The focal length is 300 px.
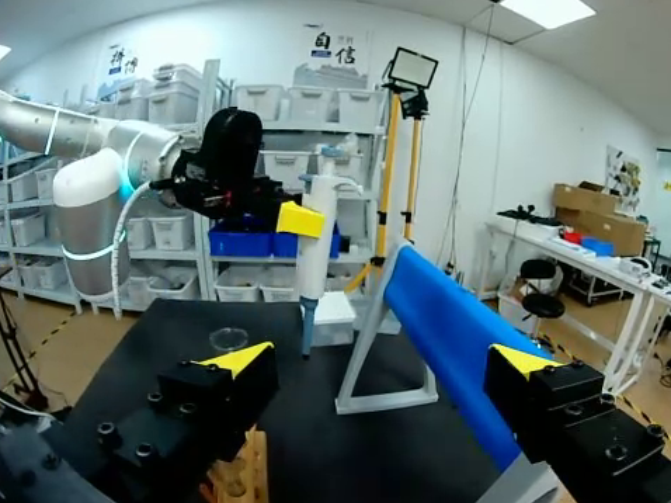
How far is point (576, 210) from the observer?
2333 millimetres

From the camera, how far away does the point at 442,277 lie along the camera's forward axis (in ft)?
0.813

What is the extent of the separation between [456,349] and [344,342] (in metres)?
0.433

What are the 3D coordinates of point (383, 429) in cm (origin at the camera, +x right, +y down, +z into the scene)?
(6.1, 26.1, 37.4)

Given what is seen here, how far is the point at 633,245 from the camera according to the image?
192.7 centimetres

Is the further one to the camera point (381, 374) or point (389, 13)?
point (389, 13)

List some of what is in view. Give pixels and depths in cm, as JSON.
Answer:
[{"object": "blue bar", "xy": [449, 325], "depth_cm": 20.5}]

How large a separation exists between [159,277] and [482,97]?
3130mm

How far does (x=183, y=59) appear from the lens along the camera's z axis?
188.7 centimetres

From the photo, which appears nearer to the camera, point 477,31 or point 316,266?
point 316,266

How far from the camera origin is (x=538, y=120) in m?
2.347

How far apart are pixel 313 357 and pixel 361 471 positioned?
27.1 cm

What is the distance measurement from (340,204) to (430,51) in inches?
62.99

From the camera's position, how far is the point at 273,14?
186.4 cm

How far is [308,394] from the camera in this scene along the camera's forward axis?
0.451m

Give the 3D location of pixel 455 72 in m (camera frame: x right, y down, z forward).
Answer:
(1.020, -1.624, 2.153)

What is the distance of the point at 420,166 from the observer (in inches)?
92.93

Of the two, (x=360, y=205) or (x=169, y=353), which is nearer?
(x=169, y=353)
